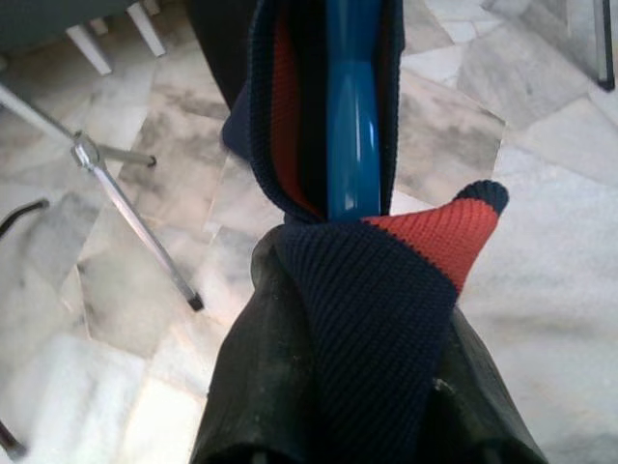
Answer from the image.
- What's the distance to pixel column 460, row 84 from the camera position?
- The camera is 96.5 cm from pixel column 460, row 84.
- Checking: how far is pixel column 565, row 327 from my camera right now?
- It's 68.7 cm away.
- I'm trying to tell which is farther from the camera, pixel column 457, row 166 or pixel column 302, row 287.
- That's pixel column 457, row 166.
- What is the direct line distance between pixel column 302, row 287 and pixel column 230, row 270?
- roughly 77.6 cm
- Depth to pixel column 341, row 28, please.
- It's 7.5 cm away.
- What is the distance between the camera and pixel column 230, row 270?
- 81.8 cm.
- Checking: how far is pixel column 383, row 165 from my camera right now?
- 7.5 cm, roughly.
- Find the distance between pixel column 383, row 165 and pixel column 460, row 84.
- I get 102.4 cm.
